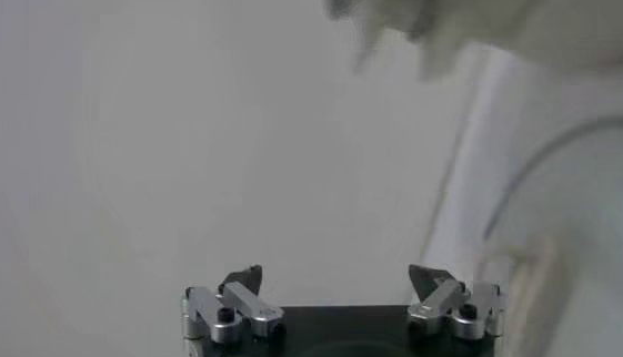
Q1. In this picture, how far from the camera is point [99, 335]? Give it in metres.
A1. Somewhere near 0.733 metres.

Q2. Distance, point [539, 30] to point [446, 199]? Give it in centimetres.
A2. About 39.7 centimetres apart.

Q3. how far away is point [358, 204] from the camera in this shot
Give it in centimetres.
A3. I'd estimate 64.7 centimetres.

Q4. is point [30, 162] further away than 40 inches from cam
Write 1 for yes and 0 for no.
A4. 0

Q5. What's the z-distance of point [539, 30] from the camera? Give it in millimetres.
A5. It's about 235 millimetres away.

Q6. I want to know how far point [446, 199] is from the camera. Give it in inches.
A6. Looks like 23.7 inches.

